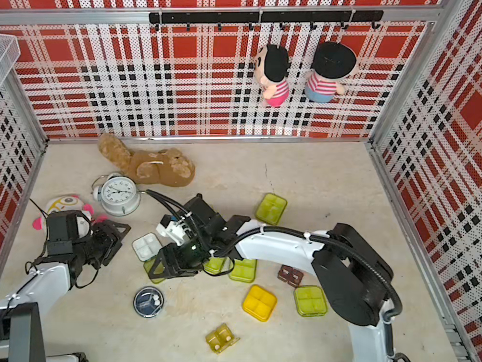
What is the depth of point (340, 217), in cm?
104.6
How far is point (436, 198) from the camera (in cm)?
97.5
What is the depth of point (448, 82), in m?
0.925
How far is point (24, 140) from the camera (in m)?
1.183
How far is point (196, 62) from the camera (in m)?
1.054
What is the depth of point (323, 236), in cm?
54.7
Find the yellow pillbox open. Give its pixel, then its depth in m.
(259, 303), 0.865 m
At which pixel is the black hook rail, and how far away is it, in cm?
(250, 17), 89.6 cm
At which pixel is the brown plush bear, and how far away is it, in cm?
(162, 167), 104.4 cm
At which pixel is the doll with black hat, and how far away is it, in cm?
(332, 60), 94.5 cm
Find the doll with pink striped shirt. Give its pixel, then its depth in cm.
(271, 61), 97.0 cm
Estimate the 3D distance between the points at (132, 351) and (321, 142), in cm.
89.8
